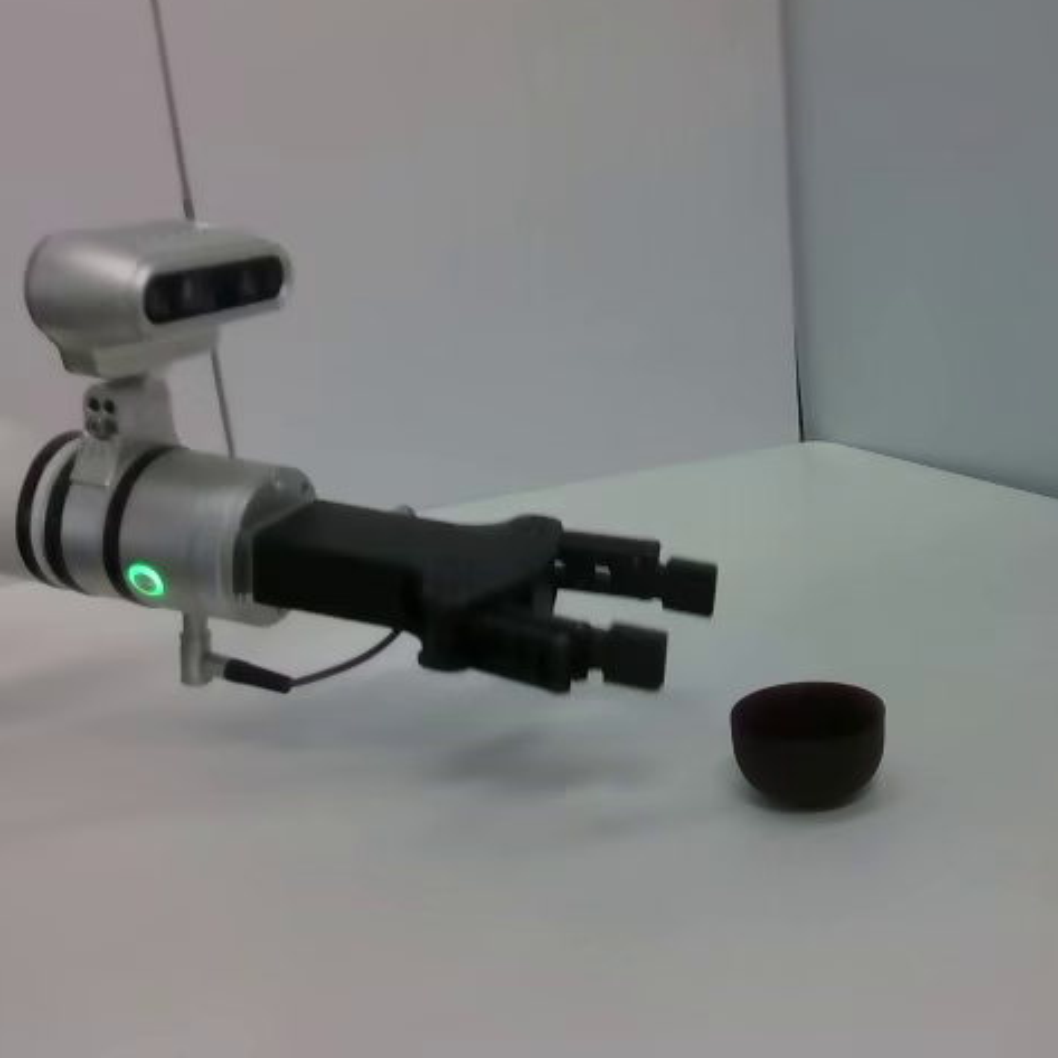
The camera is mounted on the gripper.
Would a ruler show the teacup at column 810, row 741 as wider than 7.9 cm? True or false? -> false
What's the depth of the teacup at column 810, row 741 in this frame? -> 42.2 cm
